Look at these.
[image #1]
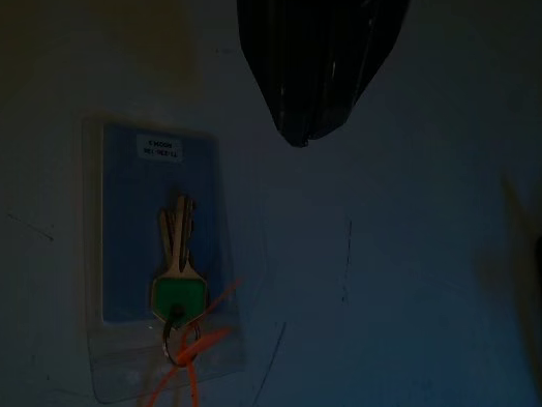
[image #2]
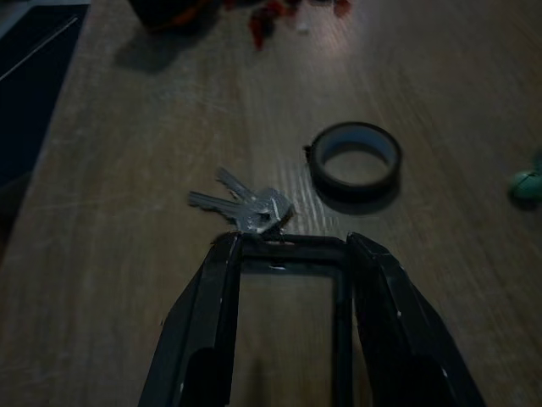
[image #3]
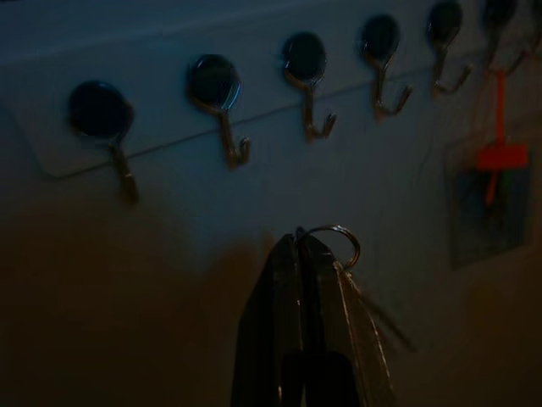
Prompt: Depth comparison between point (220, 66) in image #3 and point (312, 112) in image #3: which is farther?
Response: point (312, 112) in image #3

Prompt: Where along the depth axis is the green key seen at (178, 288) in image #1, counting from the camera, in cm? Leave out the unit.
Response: 16.5

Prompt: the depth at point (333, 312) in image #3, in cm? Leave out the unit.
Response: 7.4

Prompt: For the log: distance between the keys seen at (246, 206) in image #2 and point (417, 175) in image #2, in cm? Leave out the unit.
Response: 8.6

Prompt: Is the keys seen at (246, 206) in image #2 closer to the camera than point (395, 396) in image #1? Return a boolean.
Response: True

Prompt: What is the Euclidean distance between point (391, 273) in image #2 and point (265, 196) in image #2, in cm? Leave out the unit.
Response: 10.1

